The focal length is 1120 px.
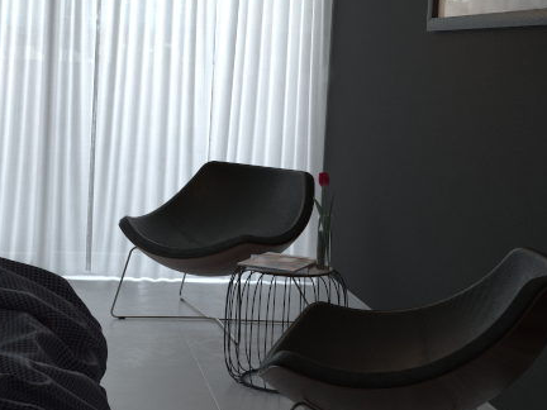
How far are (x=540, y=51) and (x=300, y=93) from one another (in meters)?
2.63

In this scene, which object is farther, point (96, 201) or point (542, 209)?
point (96, 201)

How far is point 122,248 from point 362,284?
1.36 m

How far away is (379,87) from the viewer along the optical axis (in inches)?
199

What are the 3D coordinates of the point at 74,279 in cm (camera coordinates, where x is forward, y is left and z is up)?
(584, 104, -39)

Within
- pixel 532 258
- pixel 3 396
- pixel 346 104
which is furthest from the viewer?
pixel 346 104

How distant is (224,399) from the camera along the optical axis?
395cm

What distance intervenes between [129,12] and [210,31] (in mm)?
435

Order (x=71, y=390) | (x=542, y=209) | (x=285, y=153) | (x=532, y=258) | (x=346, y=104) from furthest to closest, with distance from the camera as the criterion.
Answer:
(x=285, y=153) → (x=346, y=104) → (x=542, y=209) → (x=532, y=258) → (x=71, y=390)

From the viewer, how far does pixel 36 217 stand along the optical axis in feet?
19.0

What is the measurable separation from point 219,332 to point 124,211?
1.19 m

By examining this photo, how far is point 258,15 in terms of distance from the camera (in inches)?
229

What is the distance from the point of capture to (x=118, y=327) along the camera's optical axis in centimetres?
487

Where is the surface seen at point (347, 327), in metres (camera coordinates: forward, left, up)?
(3.40, -0.22, -0.37)

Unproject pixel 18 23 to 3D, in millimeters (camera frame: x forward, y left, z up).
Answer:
(5617, 1302, 926)

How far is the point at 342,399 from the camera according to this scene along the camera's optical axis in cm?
277

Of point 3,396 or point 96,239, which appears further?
point 96,239

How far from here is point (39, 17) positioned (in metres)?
5.64

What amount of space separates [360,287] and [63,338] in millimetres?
2868

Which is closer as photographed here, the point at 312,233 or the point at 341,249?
the point at 341,249

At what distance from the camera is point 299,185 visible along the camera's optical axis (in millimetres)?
5154

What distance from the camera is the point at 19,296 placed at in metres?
2.53

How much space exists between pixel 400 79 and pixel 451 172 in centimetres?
75
